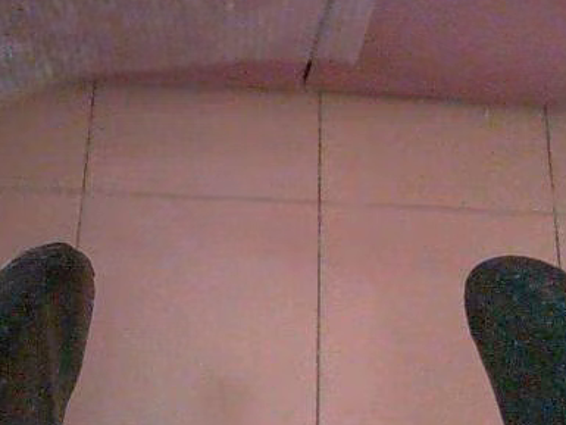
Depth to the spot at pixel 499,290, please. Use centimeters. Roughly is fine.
It's 9 centimetres away.

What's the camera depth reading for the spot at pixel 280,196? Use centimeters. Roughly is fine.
It's 74 centimetres away.

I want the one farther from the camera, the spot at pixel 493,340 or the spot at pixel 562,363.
That's the spot at pixel 493,340.

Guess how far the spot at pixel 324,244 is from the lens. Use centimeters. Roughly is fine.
It's roughly 73 centimetres from the lens.

